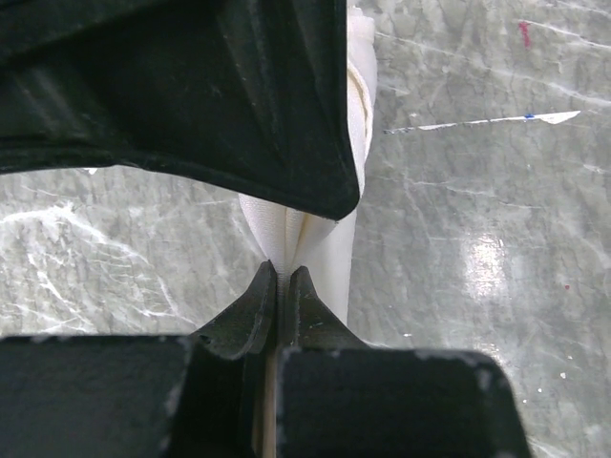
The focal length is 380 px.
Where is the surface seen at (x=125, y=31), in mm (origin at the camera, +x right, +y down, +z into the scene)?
(-33, -37, 68)

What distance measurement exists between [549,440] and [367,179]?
0.612 ft

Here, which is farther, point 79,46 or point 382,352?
point 79,46

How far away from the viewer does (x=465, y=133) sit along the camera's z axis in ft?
0.716

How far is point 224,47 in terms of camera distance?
8.3 centimetres

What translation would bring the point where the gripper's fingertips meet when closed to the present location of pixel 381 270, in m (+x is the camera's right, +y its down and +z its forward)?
(0.053, 0.006, 0.081)

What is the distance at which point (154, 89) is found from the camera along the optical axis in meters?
0.075

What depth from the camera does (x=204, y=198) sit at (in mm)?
249

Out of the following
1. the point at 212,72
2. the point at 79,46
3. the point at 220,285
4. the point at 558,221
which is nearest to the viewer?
the point at 79,46

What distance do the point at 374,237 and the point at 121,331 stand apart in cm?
18.9

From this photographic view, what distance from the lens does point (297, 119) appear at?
0.324ft

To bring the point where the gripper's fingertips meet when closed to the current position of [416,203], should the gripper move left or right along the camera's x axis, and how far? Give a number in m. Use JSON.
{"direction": "right", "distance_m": 0.074}

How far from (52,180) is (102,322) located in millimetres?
110

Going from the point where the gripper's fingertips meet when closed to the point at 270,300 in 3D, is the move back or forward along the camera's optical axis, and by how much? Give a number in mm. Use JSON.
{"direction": "back", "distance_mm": 43}

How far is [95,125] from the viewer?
0.063 meters

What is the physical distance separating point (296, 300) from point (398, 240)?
0.136m

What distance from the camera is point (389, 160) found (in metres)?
0.227

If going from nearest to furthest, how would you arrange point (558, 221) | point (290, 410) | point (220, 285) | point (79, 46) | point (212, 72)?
point (290, 410)
point (79, 46)
point (212, 72)
point (558, 221)
point (220, 285)

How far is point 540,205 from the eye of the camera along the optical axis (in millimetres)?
212

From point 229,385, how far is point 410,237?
0.637 feet

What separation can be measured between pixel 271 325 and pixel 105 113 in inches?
2.18

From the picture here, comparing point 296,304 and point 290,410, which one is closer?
point 290,410

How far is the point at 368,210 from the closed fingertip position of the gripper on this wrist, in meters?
0.098

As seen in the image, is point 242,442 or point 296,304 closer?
point 242,442

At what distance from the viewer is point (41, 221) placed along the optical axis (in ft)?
0.895

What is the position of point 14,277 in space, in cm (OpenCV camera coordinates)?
(-21.8, 3.5, 27.9)

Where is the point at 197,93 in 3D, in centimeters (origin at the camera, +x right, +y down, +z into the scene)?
(-2.3, -3.0, 8.1)
